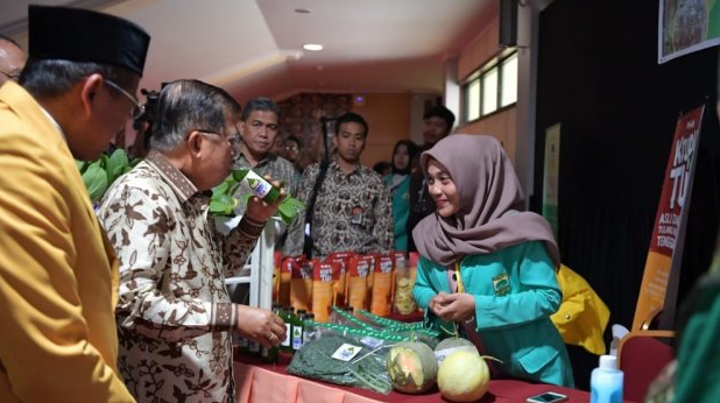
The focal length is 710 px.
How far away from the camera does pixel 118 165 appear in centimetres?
238

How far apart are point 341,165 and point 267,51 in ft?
17.8

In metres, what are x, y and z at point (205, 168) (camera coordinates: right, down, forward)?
(-0.38, -0.08, 1.78)

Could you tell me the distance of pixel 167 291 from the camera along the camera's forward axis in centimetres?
165

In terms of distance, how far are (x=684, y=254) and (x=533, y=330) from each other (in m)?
0.80

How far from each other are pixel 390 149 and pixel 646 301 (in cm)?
1076

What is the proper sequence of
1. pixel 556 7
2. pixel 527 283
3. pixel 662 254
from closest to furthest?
pixel 527 283
pixel 662 254
pixel 556 7

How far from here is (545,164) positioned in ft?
15.9

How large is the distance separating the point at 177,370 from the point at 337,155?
243 cm

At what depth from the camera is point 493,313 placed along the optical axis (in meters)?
2.04

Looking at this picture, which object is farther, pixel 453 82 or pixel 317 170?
pixel 453 82

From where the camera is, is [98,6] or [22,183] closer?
[22,183]

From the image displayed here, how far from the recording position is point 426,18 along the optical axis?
22.4 feet

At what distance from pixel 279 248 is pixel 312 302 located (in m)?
0.86

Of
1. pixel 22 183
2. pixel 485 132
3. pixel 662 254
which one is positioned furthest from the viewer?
pixel 485 132

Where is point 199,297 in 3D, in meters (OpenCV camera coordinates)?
(-0.38, 0.23, 1.71)

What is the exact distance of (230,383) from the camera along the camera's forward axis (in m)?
1.84

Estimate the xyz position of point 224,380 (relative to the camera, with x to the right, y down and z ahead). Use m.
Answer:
(-0.34, 0.45, 1.78)

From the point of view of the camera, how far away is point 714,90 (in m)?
2.58

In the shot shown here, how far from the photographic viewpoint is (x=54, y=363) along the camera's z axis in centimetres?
107

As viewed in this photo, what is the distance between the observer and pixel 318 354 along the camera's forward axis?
6.99 ft

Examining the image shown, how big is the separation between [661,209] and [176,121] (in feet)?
5.89

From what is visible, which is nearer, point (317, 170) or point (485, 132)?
point (317, 170)
